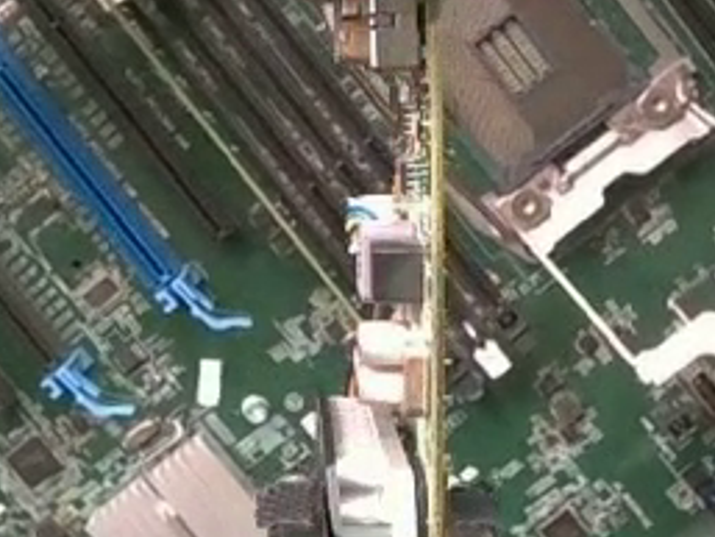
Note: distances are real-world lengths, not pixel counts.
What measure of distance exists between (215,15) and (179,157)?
0.041 meters

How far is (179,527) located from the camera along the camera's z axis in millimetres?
318

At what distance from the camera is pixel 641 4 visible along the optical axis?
307mm

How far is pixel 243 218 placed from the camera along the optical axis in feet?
1.023

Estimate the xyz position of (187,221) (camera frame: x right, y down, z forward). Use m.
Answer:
(-0.048, -0.014, 0.311)

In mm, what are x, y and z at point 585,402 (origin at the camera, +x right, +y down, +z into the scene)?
(66, 39, 326)

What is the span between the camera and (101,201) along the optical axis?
11.88 inches

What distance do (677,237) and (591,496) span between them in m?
0.080

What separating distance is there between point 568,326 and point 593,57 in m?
0.078

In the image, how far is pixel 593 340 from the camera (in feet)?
1.059

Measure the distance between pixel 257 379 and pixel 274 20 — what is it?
103 mm

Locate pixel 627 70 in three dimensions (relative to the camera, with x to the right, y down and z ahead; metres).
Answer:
(0.076, -0.056, 0.308)

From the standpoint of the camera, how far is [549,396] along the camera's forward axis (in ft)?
1.067

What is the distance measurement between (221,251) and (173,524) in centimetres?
7.9

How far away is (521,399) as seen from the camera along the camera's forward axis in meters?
0.325

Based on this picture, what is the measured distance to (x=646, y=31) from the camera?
309mm

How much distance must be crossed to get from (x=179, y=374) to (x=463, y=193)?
3.82 inches

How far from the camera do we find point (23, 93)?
297 mm
